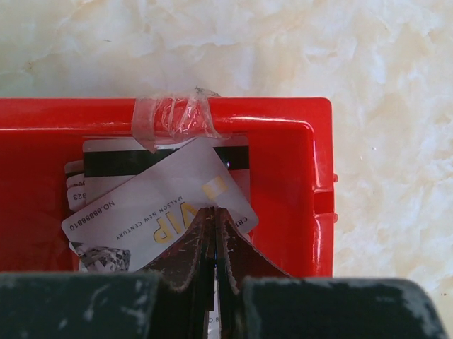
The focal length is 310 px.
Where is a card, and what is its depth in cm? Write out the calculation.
Position in the image: (135, 220)
Endpoints: (112, 252), (231, 178)
Size in the image = √((231 - 112)² + (252 - 178)²) = 140 px
Real size ≈ 7.1 cm
Depth = focal length · real size / size in the image = 310 · 7.1 / 140 = 15.7 cm
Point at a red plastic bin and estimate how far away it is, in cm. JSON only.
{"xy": [2, 143], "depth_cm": 8.9}
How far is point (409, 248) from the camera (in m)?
0.20
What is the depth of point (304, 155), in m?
0.10
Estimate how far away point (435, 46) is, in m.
0.19
